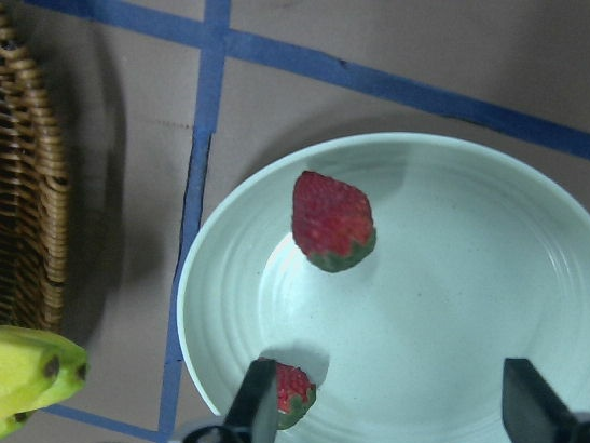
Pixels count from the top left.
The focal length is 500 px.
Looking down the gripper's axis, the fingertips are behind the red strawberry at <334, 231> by 3.9 centimeters.
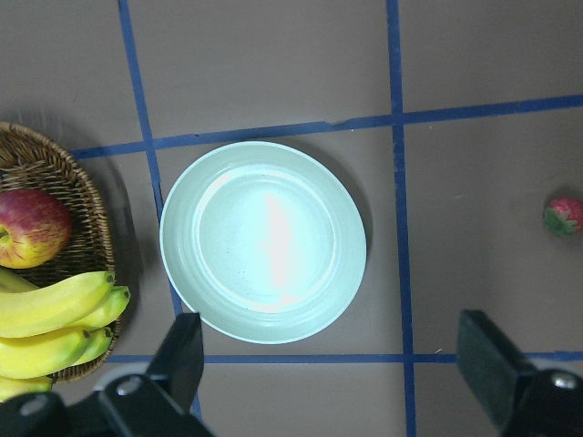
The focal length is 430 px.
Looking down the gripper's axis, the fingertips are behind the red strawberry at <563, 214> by 20.1 centimeters.
